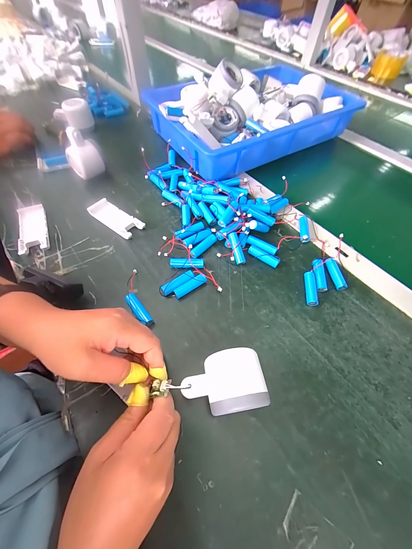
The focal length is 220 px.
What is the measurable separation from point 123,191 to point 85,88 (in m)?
0.487

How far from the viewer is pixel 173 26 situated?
1332 mm

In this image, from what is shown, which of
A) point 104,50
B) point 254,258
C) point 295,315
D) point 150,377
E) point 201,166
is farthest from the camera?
point 104,50

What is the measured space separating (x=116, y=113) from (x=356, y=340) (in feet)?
2.417

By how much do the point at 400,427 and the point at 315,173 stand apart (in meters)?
0.533

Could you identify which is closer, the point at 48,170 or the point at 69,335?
the point at 69,335

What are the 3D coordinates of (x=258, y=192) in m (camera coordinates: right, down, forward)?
(0.104, -0.162, 0.436)

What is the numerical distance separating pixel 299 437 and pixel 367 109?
1.195m

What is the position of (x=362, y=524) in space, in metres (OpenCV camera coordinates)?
(0.140, 0.224, 0.198)

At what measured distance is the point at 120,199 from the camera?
1.366 ft

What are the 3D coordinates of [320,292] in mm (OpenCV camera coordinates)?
(166, 26, 323)

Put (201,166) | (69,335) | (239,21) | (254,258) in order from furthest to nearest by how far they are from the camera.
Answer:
(239,21) > (201,166) > (254,258) > (69,335)

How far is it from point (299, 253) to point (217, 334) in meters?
0.191

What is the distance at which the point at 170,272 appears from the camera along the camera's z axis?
0.337m

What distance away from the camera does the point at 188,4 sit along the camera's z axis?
4.069 feet

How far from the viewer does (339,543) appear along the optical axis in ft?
0.630

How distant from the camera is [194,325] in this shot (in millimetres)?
293

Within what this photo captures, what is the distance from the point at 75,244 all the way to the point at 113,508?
32.7 cm

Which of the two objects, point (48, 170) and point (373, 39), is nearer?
point (48, 170)

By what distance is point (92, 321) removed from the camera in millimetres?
198

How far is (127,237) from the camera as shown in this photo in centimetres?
36.4

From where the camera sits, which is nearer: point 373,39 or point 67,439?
point 67,439

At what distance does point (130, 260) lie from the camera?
34.6cm
